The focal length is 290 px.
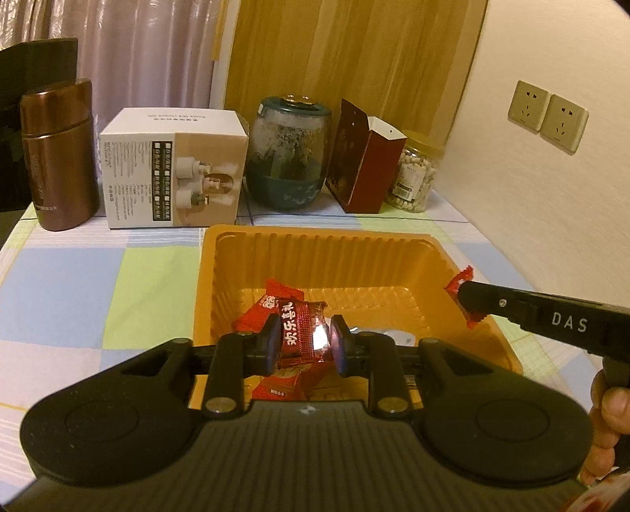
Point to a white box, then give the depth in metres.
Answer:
(173, 169), 0.318 metres

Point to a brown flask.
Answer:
(59, 157)

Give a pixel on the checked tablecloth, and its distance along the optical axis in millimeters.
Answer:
(71, 283), 249 millimeters

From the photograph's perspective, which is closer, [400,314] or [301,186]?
[400,314]

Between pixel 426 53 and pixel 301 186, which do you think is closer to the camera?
pixel 301 186

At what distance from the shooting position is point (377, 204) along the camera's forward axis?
19.38 inches

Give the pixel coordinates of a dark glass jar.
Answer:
[289, 153]

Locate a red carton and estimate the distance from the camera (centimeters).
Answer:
(365, 165), 43.5 centimeters

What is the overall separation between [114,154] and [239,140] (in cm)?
15.3

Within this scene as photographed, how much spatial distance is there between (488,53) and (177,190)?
676 mm

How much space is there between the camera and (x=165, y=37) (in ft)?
2.793

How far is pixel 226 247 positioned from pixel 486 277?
1.331 ft

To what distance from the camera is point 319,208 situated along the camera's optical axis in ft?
1.589

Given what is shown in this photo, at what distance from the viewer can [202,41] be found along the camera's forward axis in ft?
3.008

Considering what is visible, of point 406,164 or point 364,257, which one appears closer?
point 364,257

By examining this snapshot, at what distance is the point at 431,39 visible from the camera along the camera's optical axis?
44.3 centimetres

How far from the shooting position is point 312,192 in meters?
0.441

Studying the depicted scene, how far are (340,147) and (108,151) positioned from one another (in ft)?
1.199

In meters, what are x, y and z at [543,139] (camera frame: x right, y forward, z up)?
(0.436, 0.385, 0.203)

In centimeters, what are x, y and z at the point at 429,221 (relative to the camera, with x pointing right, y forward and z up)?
(23.7, 53.6, 5.6)

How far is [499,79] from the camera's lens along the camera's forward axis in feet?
1.460

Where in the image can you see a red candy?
(301,329)

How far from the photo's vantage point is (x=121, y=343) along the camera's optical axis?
221mm
